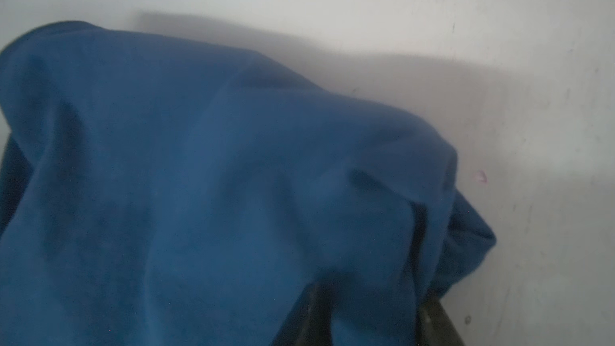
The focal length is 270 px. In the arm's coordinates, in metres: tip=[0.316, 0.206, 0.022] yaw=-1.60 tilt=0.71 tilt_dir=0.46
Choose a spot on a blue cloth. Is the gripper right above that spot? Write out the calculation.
Blue cloth: pixel (199, 185)
Going straight down, the gripper lands at: (351, 289)
Error right in the picture ≈ -0.054 m
Error up in the picture ≈ 0.033 m
Picture right, in the arm's axes = (cos(yaw), sin(yaw)) = (cos(-1.60), sin(-1.60)) = (-0.029, -1.000)
Picture up, in the arm's axes = (-sin(yaw), cos(yaw)) = (1.000, -0.029)
Move = error right × picture right + error up × picture up = -0.054 × (-0.029, -1.000) + 0.033 × (1.000, -0.029) = (0.035, 0.053) m
New position = tip + move = (0.316, 0.206) + (0.035, 0.053) = (0.351, 0.259) m
Length of the move = √(0.035² + 0.053²) = 0.064 m
Lined up (within 0.02 m)? 0.064 ≥ 0.02, so no
